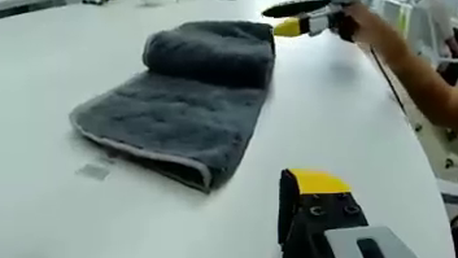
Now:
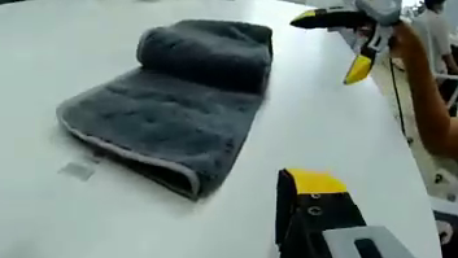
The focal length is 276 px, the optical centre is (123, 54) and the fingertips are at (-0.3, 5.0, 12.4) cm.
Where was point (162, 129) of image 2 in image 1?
[172, 128]
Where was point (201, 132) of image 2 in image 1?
[209, 129]
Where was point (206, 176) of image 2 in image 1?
[217, 169]
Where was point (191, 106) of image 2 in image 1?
[198, 105]
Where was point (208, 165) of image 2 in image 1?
[218, 158]
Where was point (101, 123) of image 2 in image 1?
[114, 126]
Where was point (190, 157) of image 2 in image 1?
[200, 152]
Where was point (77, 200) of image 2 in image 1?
[91, 200]
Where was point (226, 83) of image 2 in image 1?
[231, 81]
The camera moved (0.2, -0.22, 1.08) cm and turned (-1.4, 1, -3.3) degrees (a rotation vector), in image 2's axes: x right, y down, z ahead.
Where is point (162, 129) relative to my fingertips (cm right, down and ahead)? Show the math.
Match in image 1: (172, 128)
Lens distortion: small
Corrected for the turn = (172, 128) rotated by (1.4, -1, 3.3) degrees = (163, 123)
Disparity in y = 123 - 129 = -6 px, too small to triangulate
Depth ~ 24.0 cm
Right of the camera ~ 3.5 cm
Down from the camera ~ 6.8 cm
From the fingertips = (right, down, depth) - fingertips = (3.5, 6.8, 24.0) - (-0.3, 5.0, 12.4) = (3.8, 1.8, 11.6) cm
Is that point where the fingertips would close? no
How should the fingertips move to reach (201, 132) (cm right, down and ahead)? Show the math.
Match in image 1: (209, 129)
Lens distortion: small
Corrected for the turn = (209, 129) rotated by (1.4, -1, 3.3) degrees = (199, 126)
Disparity in y = 126 - 132 = -6 px, too small to triangulate
Depth ~ 23.3 cm
Right of the camera ~ 7.0 cm
Down from the camera ~ 7.0 cm
From the fingertips = (right, down, depth) - fingertips = (7.0, 7.0, 23.3) - (-0.3, 5.0, 12.4) = (7.3, 2.0, 10.9) cm
Is that point where the fingertips would close? no
